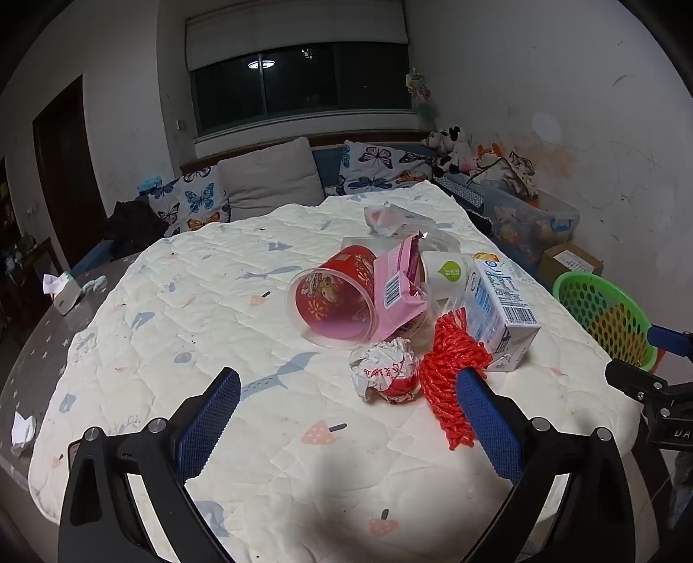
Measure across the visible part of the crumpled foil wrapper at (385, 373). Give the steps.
Physical size ≈ 5.3 cm
Edge pixels: (352, 382), (418, 365)
Size in the image = sqrt((418 - 352)^2 + (382 - 365)^2) = 68 px
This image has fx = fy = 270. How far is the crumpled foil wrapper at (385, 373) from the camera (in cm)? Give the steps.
Distance = focal length * physical size / size in the image = 270 * 5.3 / 68 = 21.0 cm
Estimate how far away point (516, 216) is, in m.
0.893
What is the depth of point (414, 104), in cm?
197.0
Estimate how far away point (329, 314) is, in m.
0.299
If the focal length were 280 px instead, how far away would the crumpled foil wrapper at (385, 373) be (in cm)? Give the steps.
Distance = focal length * physical size / size in the image = 280 * 5.3 / 68 = 21.8 cm
